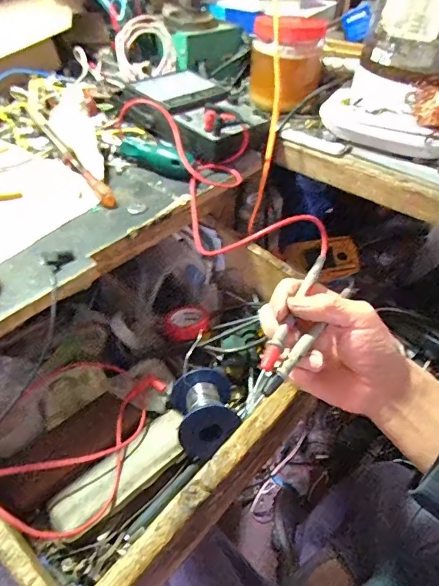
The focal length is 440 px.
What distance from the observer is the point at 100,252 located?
1.353ft

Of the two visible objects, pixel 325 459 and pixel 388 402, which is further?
pixel 325 459

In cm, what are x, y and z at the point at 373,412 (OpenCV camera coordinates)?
(13.0, 10.1, 36.8)

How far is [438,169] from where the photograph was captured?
19.18 inches

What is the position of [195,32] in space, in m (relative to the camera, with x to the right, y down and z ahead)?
(-0.034, -0.373, 0.625)

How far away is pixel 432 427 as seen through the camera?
0.355 metres

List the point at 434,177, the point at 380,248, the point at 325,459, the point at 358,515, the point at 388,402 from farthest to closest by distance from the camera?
1. the point at 325,459
2. the point at 380,248
3. the point at 358,515
4. the point at 434,177
5. the point at 388,402

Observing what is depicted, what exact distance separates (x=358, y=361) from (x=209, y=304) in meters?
0.250

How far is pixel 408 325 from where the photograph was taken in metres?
0.736

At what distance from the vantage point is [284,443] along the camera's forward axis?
3.359ft

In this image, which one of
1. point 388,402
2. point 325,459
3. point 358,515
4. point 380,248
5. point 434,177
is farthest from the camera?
point 325,459

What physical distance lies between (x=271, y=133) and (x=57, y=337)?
35.3cm

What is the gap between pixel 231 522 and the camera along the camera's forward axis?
1.033 m

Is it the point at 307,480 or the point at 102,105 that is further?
the point at 307,480

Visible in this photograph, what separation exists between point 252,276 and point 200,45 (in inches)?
13.88

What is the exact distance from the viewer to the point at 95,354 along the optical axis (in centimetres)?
51.6

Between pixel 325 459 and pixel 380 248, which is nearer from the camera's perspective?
pixel 380 248

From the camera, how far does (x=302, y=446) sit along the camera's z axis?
1033mm

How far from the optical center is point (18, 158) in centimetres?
50.5

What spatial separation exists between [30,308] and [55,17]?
46.6 centimetres

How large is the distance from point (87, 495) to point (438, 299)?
0.701 metres

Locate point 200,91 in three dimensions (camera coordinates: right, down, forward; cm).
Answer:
(-2.4, -25.2, 54.4)

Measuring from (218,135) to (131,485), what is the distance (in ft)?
1.222
